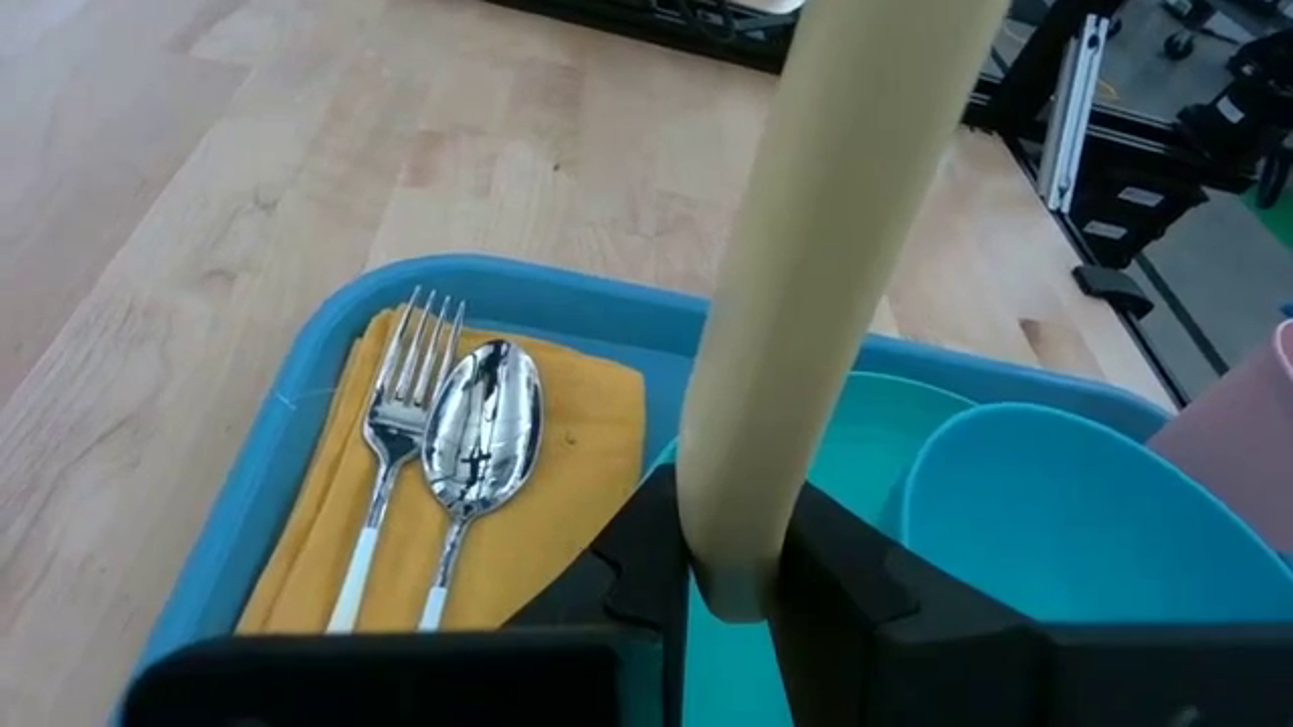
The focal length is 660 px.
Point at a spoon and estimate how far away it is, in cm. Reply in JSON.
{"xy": [487, 412], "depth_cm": 23.1}
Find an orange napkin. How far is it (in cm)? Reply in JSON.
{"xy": [528, 538], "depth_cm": 22.7}
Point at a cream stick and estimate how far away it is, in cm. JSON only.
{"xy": [885, 53], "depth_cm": 5.2}
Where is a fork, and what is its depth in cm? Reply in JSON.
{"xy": [401, 402], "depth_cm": 23.8}
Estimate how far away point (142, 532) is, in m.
0.205
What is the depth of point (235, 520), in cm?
19.6
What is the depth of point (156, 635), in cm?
17.2
